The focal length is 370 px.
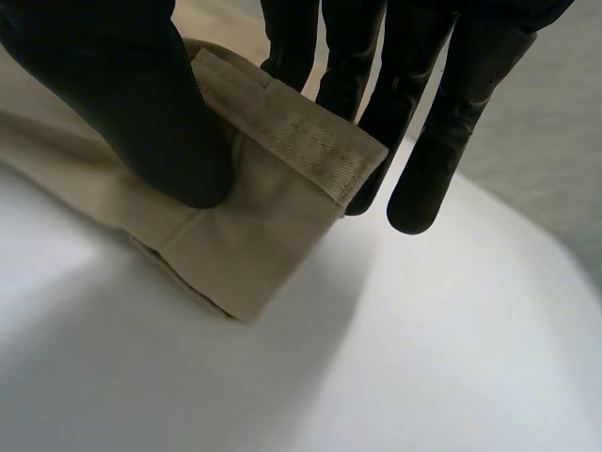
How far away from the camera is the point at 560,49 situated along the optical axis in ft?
1.592

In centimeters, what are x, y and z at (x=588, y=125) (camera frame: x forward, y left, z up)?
(50.6, -40.1, 13.4)

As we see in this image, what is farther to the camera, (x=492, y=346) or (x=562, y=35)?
(x=562, y=35)

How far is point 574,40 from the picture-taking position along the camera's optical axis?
18.77 inches

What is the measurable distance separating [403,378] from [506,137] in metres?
0.441

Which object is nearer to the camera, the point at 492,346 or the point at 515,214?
the point at 492,346

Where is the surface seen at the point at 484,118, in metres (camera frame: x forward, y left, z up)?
(0.545, -0.277, 0.155)

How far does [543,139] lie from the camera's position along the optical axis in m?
0.530

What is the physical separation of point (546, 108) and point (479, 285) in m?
0.309

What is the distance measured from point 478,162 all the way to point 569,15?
0.210 m

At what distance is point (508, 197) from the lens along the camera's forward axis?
577 millimetres

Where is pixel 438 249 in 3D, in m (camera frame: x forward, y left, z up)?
(0.387, -0.148, -0.027)

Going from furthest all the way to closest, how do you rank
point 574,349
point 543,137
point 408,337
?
point 543,137
point 574,349
point 408,337

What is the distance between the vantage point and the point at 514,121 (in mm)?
534

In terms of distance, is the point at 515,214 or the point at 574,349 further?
the point at 515,214

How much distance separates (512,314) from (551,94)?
327mm

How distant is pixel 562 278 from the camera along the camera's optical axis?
50.0 centimetres

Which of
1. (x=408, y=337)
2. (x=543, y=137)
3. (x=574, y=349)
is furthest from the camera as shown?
(x=543, y=137)

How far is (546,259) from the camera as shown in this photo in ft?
1.685

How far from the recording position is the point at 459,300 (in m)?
0.345

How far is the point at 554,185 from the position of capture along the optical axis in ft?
1.798

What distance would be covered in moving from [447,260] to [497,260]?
99mm

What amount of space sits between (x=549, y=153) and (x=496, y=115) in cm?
9.4
